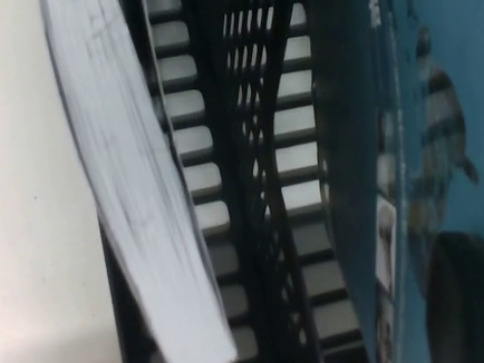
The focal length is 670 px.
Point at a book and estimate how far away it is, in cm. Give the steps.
Location: (148, 221)
Endpoints: (67, 115), (148, 90)
Apparent size = sqrt((148 - 67)^2 + (115 - 90)^2) = 85 px
True size: about 2.0 cm
Distance from the camera = focal length * true size / apparent size = 670 * 2.0 / 85 = 15.8 cm
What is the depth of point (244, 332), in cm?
38.6
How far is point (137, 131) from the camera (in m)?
0.159
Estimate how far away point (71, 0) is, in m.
0.165
